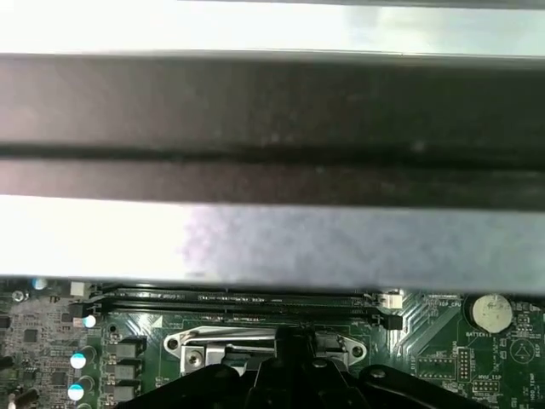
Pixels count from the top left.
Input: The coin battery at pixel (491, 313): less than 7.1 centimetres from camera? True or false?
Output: false
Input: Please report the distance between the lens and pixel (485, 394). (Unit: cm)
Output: approx. 17.0 centimetres
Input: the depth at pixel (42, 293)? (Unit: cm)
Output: approx. 17.7 centimetres
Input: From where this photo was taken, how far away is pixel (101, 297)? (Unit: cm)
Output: approx. 16.9 centimetres
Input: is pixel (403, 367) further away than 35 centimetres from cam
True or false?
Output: false
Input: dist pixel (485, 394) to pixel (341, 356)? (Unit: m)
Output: approx. 0.077 metres
